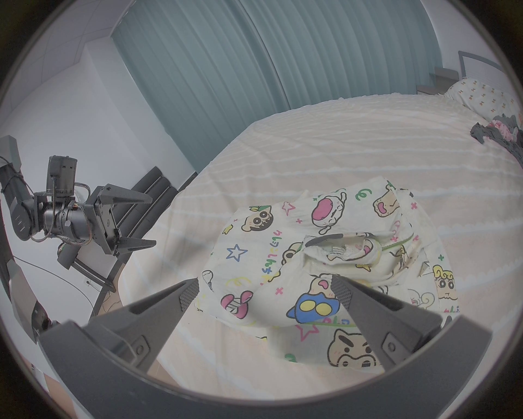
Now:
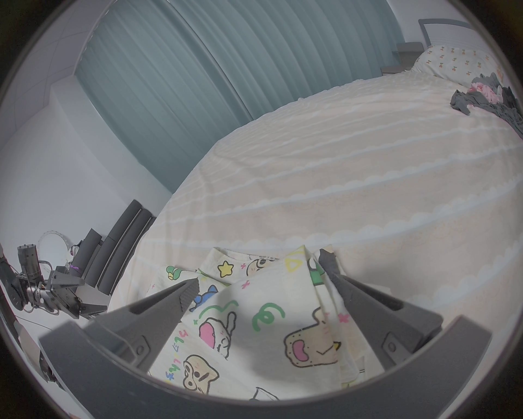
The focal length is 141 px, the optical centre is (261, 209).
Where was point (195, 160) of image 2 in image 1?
[224, 138]
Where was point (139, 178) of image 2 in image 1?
[163, 146]
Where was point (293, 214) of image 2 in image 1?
[363, 178]
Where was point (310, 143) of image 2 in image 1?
[364, 137]
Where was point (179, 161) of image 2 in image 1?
[207, 136]
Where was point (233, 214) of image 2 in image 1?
[306, 174]
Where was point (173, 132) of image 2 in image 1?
[207, 107]
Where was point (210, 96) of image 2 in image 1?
[253, 79]
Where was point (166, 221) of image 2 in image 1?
[214, 180]
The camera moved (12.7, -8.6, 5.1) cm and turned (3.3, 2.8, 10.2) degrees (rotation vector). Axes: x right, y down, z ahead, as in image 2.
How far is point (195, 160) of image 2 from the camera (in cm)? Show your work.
Same point in image 1: (224, 138)
Lens distortion: too large to triangulate
Depth ≈ 157.1 cm
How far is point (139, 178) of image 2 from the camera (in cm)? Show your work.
Same point in image 1: (163, 146)
Lens distortion: too large to triangulate
Depth ≈ 157.0 cm
